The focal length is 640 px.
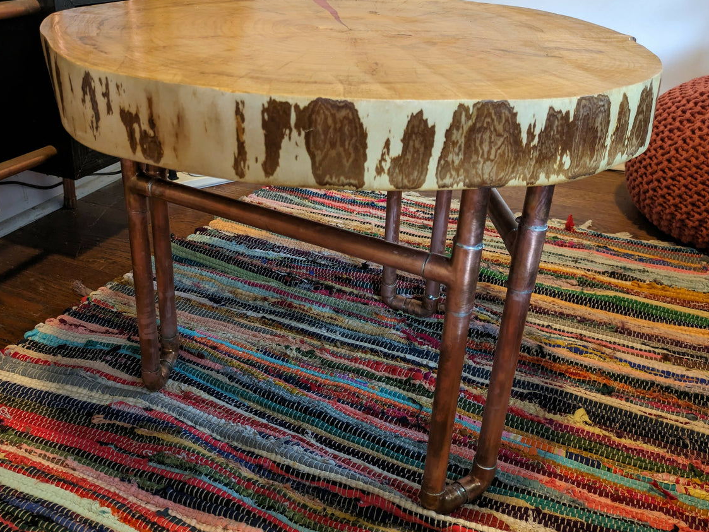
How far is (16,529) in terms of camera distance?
70 cm

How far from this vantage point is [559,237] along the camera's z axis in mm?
1496

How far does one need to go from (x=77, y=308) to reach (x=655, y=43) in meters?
1.72

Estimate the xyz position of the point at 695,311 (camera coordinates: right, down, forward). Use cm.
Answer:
(64, 9, 123)

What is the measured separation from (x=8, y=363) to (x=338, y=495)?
0.55 m

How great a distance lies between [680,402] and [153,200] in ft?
2.75

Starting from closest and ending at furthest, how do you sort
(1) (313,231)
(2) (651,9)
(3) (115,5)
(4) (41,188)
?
1. (1) (313,231)
2. (3) (115,5)
3. (4) (41,188)
4. (2) (651,9)

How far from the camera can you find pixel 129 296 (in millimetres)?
1148

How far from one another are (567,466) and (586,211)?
96 cm

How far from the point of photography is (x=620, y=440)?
35.8 inches

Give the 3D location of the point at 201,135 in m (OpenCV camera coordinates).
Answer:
(-0.12, -0.10, 0.50)

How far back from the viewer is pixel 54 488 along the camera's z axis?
0.76 metres

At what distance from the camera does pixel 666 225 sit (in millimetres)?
1483

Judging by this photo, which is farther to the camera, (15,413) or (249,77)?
(15,413)

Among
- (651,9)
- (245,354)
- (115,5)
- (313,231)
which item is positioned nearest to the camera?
(313,231)

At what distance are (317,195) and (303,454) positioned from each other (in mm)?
907

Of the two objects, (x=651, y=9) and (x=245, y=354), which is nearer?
(x=245, y=354)

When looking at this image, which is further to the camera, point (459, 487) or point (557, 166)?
point (459, 487)

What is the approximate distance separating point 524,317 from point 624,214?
1.11 m

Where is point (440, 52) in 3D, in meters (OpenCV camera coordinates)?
(0.08, -0.21, 0.62)

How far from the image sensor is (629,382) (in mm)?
1030

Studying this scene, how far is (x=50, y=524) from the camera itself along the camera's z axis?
0.71 meters

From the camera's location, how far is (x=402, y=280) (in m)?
1.30
